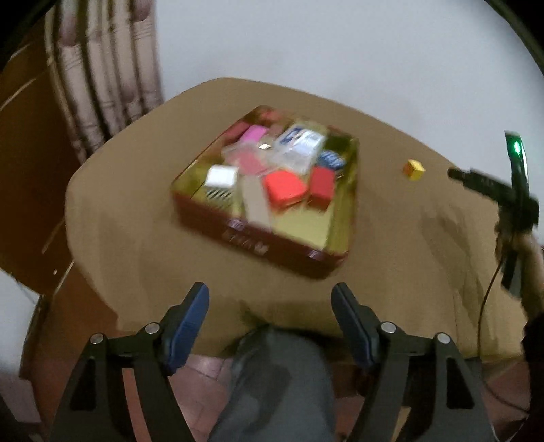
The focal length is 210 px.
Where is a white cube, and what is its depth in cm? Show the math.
Position in the image: (221, 176)
Edges: (206, 175), (237, 179)
Size in pixels = √((237 - 206)² + (179 - 175)²) = 31 px
Real size ≈ 3.4 cm
Distance from the camera = focal length × real size / size in pixels = 210 × 3.4 / 31 = 23.0 cm
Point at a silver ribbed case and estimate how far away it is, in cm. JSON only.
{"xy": [255, 203], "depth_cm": 21.6}
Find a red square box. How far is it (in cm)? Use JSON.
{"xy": [284, 188], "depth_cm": 24.4}
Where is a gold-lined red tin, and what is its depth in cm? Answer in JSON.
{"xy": [258, 243], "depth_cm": 18.9}
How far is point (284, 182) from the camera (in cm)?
25.0
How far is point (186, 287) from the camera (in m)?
0.192
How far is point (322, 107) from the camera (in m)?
0.472
